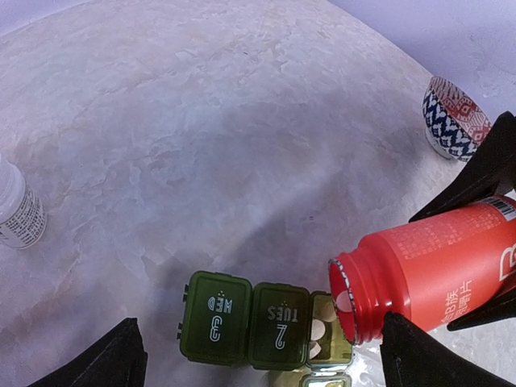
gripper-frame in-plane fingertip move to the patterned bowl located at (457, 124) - right 189 millimetres, up 49 millimetres
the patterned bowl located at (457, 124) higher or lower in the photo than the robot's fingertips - higher
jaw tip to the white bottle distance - 126 millimetres
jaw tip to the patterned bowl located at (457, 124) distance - 255 millimetres
